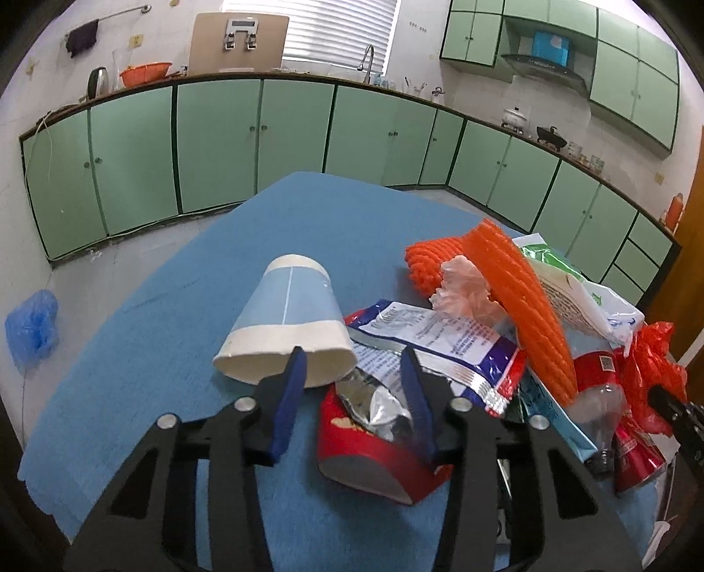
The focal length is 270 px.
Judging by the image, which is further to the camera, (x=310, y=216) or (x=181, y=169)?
(x=181, y=169)

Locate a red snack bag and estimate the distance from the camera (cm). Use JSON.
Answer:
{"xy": [365, 462], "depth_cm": 8.9}

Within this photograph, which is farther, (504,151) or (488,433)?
(504,151)

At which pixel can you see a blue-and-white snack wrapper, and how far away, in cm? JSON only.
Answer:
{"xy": [431, 339], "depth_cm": 14.5}

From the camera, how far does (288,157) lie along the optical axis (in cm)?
134.7

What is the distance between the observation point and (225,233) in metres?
0.278

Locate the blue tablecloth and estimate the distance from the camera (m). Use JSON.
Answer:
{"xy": [176, 352], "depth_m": 0.156}

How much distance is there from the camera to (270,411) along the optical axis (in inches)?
2.93

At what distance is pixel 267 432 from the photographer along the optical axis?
0.219 feet

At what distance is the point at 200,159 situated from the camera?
104.8cm

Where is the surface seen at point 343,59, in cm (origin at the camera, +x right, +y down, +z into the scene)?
(-8.8, -175.1, 151.5)

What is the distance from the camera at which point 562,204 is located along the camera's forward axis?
1.522 metres

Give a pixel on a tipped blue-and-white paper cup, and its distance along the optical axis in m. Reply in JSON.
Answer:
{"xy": [286, 321], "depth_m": 0.134}

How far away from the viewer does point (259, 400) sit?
0.259ft

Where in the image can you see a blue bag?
(31, 330)

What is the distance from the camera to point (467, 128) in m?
1.950

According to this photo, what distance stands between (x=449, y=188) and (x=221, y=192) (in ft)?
6.539

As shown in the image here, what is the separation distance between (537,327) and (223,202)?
1.491 metres

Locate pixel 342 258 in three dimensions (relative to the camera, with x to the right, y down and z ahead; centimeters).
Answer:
(-1.3, -3.1, 27.4)

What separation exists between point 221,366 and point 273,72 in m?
1.430

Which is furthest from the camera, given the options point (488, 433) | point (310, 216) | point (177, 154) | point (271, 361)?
point (177, 154)

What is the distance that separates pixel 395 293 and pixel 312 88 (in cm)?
141.2
